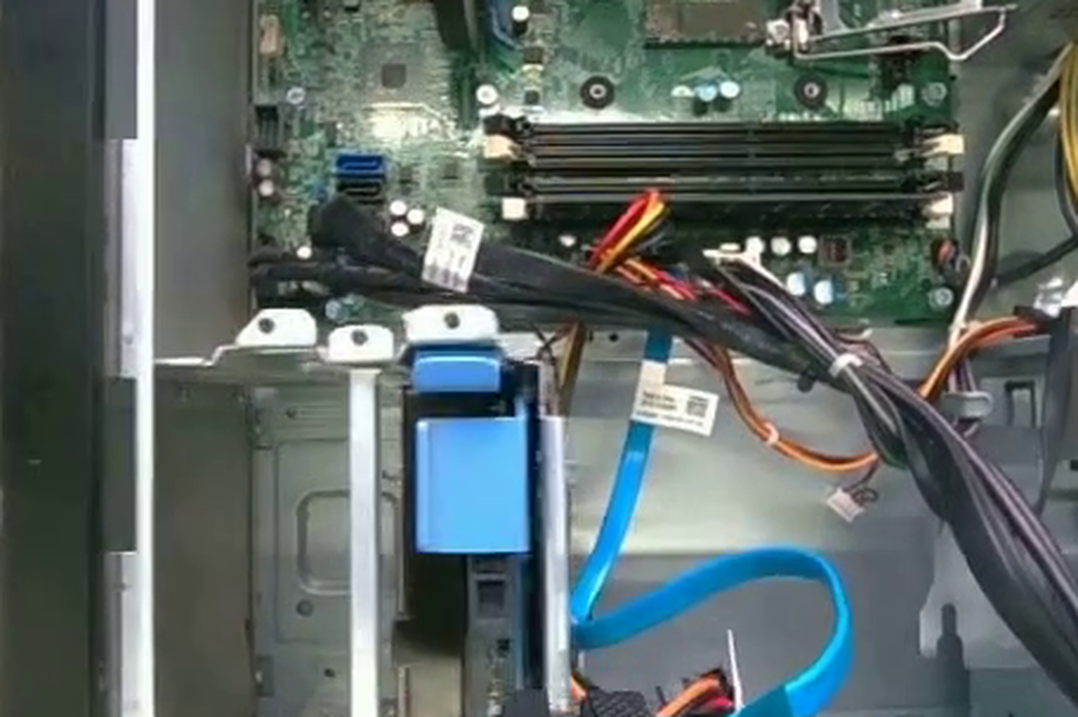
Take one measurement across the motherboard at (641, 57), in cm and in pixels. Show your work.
Actual size ≈ 24.1 cm
Endpoints: (257, 52), (948, 61)
Apparent size = √((948 − 257)² + (61 − 52)²) = 691 px
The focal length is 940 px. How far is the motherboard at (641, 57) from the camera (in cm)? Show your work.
Depth = focal length × actual size ÷ apparent size = 940 × 24.1 ÷ 691 = 32.8 cm
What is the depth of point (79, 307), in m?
0.17
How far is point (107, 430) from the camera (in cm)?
16.9
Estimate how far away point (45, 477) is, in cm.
16.6
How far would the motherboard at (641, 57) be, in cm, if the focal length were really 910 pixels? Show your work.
Depth = focal length × actual size ÷ apparent size = 910 × 24.1 ÷ 691 = 31.7 cm
